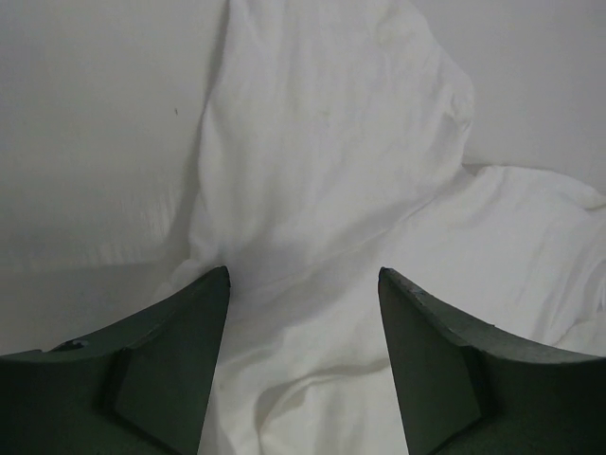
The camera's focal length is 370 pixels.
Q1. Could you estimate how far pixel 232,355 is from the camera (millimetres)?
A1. 152

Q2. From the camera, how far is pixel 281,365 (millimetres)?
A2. 166

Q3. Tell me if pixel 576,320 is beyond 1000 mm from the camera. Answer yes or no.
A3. no

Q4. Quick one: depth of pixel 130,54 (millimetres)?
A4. 124

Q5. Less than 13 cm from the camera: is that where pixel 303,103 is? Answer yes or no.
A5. no

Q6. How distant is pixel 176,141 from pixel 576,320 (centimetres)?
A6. 48.9

